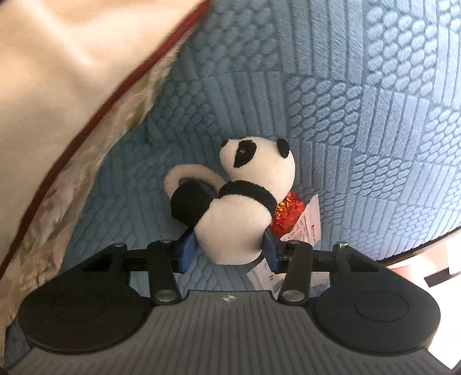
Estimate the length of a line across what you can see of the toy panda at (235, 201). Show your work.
Real size ≈ 8.5 cm
Opposite edges: (189, 226), (294, 170)
Size in pixels = √((294 − 189)² + (226 − 170)²) = 119 px
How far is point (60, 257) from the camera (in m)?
0.109
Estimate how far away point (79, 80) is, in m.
0.054
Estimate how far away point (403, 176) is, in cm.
14.5
